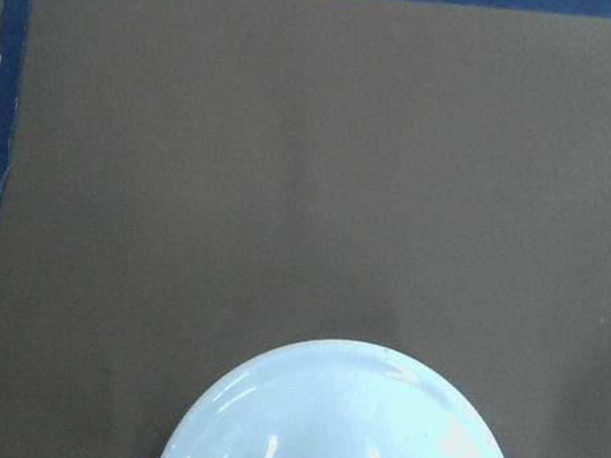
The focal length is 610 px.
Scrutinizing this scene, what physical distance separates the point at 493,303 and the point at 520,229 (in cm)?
2.6

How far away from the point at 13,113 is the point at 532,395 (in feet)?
0.625

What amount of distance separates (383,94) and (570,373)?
0.356 ft

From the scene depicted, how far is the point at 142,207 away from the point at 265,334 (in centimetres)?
5.7

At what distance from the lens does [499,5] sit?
0.670 feet

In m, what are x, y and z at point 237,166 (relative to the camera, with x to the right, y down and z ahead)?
(-0.022, -0.020, 0.199)

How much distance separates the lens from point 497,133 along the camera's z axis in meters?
0.202

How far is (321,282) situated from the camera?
197 mm

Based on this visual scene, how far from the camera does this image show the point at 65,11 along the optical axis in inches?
7.88

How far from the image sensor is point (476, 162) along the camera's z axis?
20.1 centimetres

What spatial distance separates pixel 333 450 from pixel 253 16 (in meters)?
0.141

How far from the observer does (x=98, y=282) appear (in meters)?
0.196

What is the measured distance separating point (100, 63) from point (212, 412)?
4.63 inches

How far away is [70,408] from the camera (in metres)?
0.193

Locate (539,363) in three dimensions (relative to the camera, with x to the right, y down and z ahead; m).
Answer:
(0.075, 0.043, 0.198)

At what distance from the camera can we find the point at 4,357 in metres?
0.194

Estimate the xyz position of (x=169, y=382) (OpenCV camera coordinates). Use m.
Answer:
(-0.043, 0.048, 0.194)

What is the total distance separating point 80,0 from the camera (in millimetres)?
200
